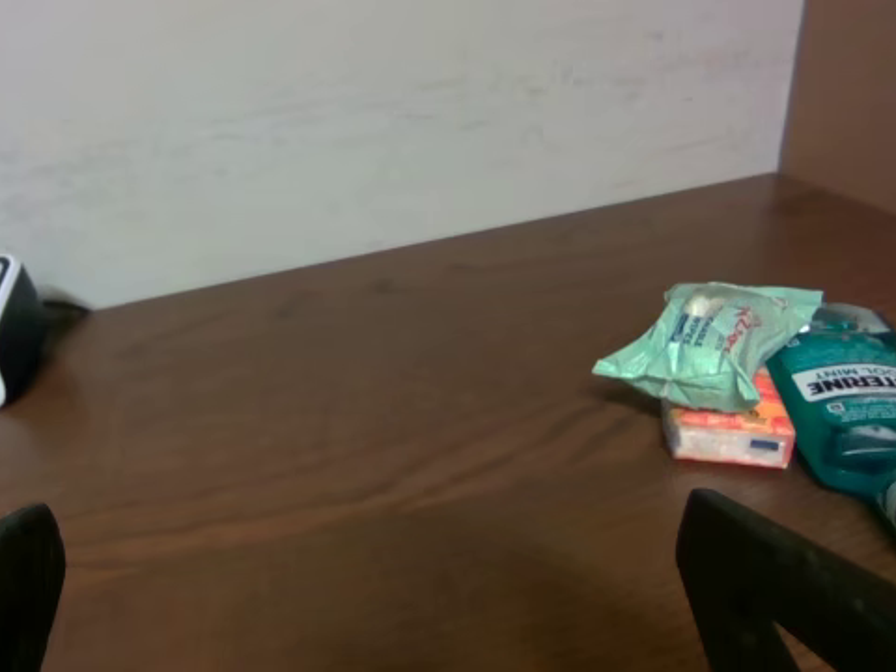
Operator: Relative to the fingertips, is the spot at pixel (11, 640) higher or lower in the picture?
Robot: lower
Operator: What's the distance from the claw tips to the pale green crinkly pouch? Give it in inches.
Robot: about 11.2 inches
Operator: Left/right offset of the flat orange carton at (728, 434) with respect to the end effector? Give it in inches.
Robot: 7.4 inches right
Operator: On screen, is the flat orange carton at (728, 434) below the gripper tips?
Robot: no
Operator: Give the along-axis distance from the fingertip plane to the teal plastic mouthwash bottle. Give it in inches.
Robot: about 6.6 inches
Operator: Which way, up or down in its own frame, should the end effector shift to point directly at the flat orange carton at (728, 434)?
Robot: down
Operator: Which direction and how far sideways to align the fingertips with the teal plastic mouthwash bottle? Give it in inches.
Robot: 9.3 inches right
